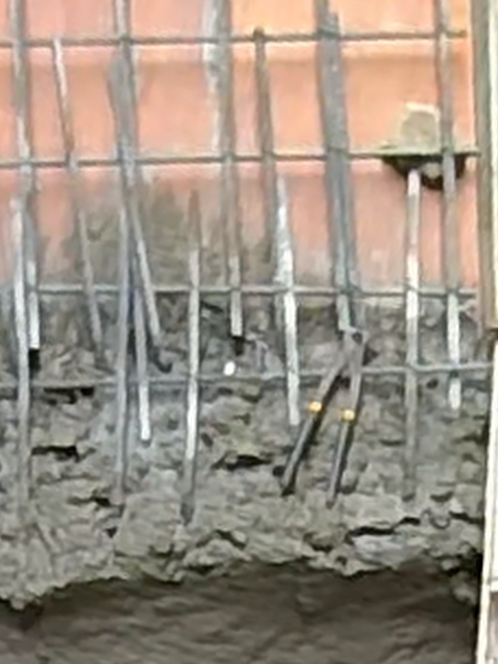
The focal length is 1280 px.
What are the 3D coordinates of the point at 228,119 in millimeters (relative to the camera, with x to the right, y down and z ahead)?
(-27, -261, 1599)

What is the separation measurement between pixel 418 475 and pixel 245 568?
224mm

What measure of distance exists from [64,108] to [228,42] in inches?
8.69

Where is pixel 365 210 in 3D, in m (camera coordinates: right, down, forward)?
(0.140, -0.146, 1.585)

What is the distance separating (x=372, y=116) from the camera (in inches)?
62.62

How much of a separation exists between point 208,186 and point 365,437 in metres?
0.368

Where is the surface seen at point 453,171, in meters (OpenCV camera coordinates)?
(0.243, -0.191, 1.584)

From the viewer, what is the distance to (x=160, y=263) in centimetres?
158.8

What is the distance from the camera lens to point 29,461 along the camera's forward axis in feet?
4.884

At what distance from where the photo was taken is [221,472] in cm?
148.3

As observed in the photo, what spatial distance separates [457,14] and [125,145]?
16.83 inches

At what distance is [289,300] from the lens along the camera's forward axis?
5.143 ft

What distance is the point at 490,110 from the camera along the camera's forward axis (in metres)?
1.540

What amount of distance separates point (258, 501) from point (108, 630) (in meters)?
0.237

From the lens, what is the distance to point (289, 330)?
1558mm

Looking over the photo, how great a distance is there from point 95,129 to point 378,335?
1.376ft

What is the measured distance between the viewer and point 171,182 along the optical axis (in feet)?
5.252

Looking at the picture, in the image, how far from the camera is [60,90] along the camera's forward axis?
1.521 metres
